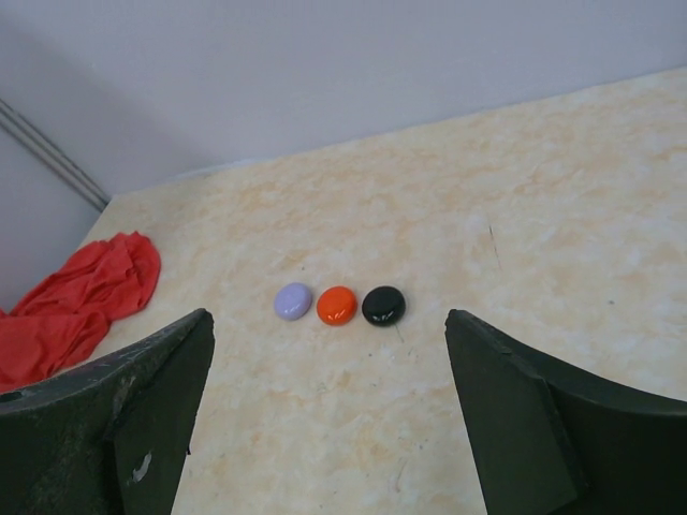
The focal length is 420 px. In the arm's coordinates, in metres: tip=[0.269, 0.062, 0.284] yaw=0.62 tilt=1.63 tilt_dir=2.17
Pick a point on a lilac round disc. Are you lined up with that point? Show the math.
Lilac round disc: at (294, 297)
Where the gripper would land if lowered straight down: (465, 503)
Gap right in the picture ≈ -0.157 m
Gap up in the picture ≈ 0.235 m
Picture right, in the arm's axes = (cos(yaw), sin(yaw)) = (cos(0.62), sin(0.62)) = (0.814, 0.581)
Picture up, in the arm's axes = (-sin(yaw), cos(yaw)) = (-0.581, 0.814)
Move = gap right × picture right + gap up × picture up = -0.157 × (0.814, 0.581) + 0.235 × (-0.581, 0.814) = (-0.264, 0.100) m
New position = tip + move = (0.269, 0.062) + (-0.264, 0.100) = (0.005, 0.162) m
Length of the move = √((-0.264)² + 0.100²) = 0.282 m
Lined up (within 0.02 m)? 0.282 ≥ 0.02, so no
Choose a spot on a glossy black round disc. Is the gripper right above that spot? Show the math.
Glossy black round disc: at (384, 303)
Where the gripper would land if lowered straight down: (465, 503)
Gap right in the picture ≈ -0.044 m
Gap up in the picture ≈ 0.193 m
Picture right, in the arm's axes = (cos(yaw), sin(yaw)) = (cos(0.62), sin(0.62)) = (0.814, 0.581)
Picture up, in the arm's axes = (-sin(yaw), cos(yaw)) = (-0.581, 0.814)
Move = gap right × picture right + gap up × picture up = -0.044 × (0.814, 0.581) + 0.193 × (-0.581, 0.814) = (-0.148, 0.132) m
New position = tip + move = (0.269, 0.062) + (-0.148, 0.132) = (0.121, 0.194) m
Length of the move = √((-0.148)² + 0.132²) = 0.198 m
Lined up (within 0.02 m)? 0.198 ≥ 0.02, so no
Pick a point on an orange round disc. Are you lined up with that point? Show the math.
Orange round disc: at (337, 305)
Where the gripper would land if lowered straight down: (465, 503)
Gap right in the picture ≈ -0.100 m
Gap up in the picture ≈ 0.207 m
Picture right, in the arm's axes = (cos(yaw), sin(yaw)) = (cos(0.62), sin(0.62)) = (0.814, 0.581)
Picture up, in the arm's axes = (-sin(yaw), cos(yaw)) = (-0.581, 0.814)
Move = gap right × picture right + gap up × picture up = -0.100 × (0.814, 0.581) + 0.207 × (-0.581, 0.814) = (-0.202, 0.110) m
New position = tip + move = (0.269, 0.062) + (-0.202, 0.110) = (0.067, 0.172) m
Length of the move = √((-0.202)² + 0.110²) = 0.230 m
Lined up (within 0.02 m)? 0.230 ≥ 0.02, so no
